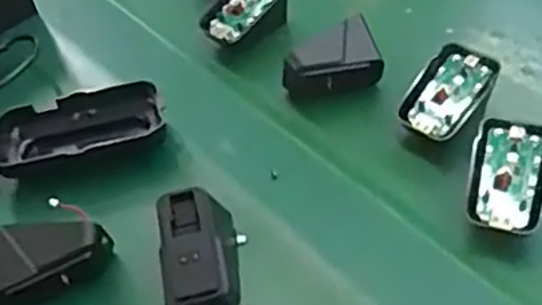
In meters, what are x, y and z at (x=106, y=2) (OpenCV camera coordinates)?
(-0.142, -0.130, 0.655)

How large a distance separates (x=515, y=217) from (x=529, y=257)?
2.6cm

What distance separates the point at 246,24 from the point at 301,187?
0.497 feet

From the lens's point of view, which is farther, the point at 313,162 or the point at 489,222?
the point at 313,162

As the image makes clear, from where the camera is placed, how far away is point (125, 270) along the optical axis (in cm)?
46.0

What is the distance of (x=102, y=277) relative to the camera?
45.7 cm

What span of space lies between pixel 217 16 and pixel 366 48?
0.125 meters

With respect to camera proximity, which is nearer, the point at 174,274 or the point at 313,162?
the point at 174,274

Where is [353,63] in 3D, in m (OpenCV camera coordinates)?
(0.057, -0.061, 0.512)

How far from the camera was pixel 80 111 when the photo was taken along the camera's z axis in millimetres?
520

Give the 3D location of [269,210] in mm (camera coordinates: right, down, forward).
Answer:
(-1, 36, 470)

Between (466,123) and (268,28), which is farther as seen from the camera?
(268,28)

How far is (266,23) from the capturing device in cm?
57.3

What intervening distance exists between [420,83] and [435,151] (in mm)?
46

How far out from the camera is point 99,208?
47.6cm

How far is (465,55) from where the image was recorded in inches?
19.59

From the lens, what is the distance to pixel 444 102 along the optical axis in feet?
1.594

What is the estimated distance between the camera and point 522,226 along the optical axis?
424 millimetres

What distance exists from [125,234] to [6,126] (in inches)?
4.65

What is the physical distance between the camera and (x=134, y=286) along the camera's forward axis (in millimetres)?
457

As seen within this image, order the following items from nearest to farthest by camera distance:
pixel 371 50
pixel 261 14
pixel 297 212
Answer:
pixel 297 212 < pixel 371 50 < pixel 261 14

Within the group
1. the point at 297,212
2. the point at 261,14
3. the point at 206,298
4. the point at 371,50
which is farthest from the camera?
the point at 261,14

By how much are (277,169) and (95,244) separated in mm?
122
